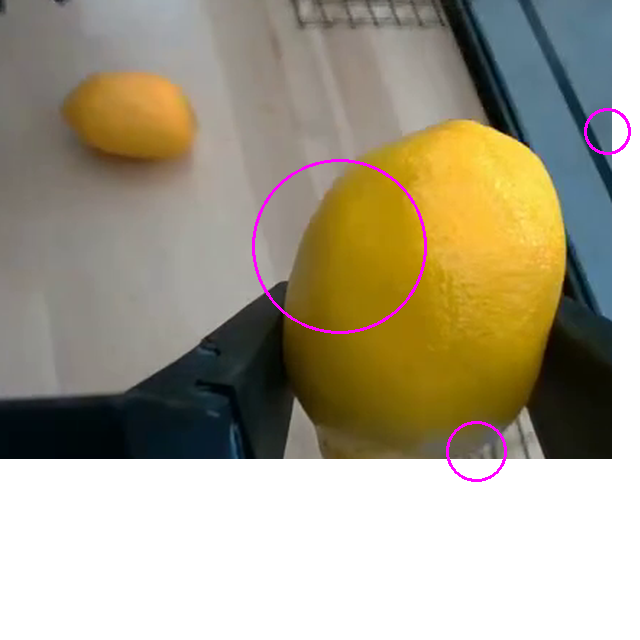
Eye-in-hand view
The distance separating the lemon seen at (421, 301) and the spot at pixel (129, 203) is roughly 293 mm.
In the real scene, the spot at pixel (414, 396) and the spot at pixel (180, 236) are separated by 278 mm, point to point.
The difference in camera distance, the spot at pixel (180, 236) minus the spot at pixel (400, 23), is -120 mm.
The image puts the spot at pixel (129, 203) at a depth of 330 mm.
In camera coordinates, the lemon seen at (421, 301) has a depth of 72 mm.
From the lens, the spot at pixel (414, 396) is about 73 mm away.
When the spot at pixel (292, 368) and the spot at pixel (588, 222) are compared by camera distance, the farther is the spot at pixel (588, 222).
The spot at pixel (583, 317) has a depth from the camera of 79 mm.
